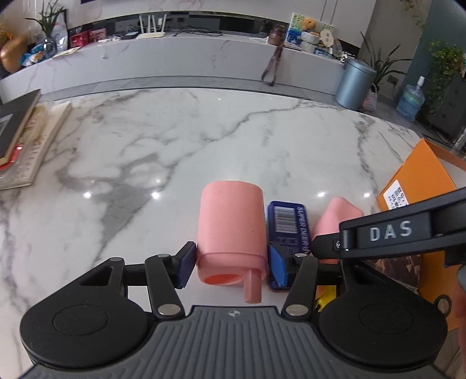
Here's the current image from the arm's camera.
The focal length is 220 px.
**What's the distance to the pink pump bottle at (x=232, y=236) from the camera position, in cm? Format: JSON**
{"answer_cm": 13.7}

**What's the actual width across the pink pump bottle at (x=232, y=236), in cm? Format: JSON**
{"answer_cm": 4.7}

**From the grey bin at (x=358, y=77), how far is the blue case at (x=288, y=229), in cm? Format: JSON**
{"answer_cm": 163.0}

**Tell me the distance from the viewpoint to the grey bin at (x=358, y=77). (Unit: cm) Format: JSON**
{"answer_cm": 124.0}

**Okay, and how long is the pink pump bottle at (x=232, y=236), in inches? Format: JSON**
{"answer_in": 3.0}

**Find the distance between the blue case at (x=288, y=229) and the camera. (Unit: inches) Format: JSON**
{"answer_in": 7.9}

